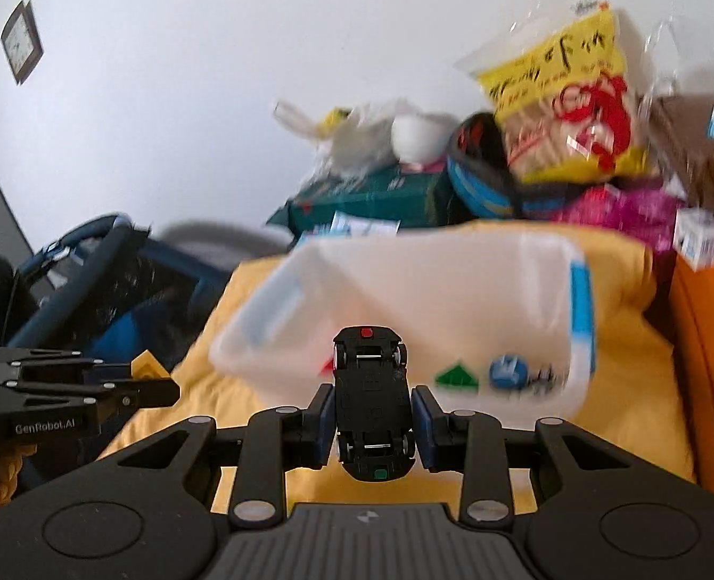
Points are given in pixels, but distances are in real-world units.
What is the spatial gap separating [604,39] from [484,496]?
57.9cm

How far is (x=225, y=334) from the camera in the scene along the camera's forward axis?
1.033 feet

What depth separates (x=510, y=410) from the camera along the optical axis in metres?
0.188

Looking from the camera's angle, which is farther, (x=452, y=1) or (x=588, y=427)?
(x=452, y=1)

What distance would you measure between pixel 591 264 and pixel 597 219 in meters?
0.108

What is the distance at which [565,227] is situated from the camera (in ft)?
1.384

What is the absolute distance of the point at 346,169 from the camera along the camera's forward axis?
2.225 feet

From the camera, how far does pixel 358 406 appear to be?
0.133 m

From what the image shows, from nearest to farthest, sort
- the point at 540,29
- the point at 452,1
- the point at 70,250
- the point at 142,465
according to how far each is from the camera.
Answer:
1. the point at 142,465
2. the point at 540,29
3. the point at 452,1
4. the point at 70,250

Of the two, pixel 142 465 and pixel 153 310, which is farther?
pixel 153 310

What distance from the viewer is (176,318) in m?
0.978

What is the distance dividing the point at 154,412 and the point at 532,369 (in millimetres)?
446

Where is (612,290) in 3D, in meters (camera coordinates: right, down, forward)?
(0.242, -0.002, 0.321)

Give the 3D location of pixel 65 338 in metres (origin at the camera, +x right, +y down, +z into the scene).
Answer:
(-0.495, 0.077, 0.538)

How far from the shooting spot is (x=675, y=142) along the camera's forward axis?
295mm

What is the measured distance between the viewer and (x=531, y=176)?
501 millimetres

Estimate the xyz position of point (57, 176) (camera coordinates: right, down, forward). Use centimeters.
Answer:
(-116.7, -44.7, 117.3)

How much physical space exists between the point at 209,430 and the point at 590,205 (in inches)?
20.02

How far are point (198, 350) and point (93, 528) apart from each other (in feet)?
1.638

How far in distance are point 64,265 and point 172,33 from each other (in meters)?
0.826

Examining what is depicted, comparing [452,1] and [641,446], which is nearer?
[641,446]

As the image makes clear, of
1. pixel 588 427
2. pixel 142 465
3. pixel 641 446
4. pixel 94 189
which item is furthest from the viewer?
pixel 94 189

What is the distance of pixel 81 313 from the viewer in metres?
0.572
